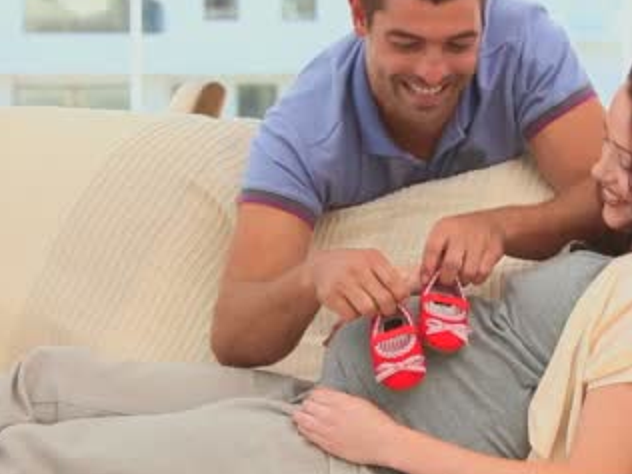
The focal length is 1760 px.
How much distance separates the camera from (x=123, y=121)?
270 centimetres

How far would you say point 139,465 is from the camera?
193 cm

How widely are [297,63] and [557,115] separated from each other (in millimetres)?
6974

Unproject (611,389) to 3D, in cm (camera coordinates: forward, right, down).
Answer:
(180, 30, 16)

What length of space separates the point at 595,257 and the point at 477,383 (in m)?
0.20

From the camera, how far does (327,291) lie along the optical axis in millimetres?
2052

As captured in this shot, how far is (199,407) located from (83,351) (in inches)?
7.4

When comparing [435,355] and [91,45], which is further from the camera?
[91,45]

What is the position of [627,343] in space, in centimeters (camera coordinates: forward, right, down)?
(181, 32, 11)

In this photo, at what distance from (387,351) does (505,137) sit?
60 cm

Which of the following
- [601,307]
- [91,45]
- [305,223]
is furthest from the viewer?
[91,45]

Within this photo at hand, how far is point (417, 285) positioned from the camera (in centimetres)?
213

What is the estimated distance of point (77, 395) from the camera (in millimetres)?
2147

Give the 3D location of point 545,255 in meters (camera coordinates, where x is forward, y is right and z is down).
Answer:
(2.32, 0.30, 0.02)

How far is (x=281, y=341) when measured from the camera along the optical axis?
7.40ft

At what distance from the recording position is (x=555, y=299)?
2.00 m

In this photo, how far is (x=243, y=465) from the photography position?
193 centimetres

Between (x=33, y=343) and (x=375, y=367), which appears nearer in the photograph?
(x=375, y=367)

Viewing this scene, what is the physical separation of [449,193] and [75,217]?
551mm

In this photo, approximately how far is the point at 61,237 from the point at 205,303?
0.78ft

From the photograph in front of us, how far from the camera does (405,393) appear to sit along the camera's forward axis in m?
2.06

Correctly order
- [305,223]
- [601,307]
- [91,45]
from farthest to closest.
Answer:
[91,45]
[305,223]
[601,307]

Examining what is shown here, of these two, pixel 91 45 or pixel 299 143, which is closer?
pixel 299 143
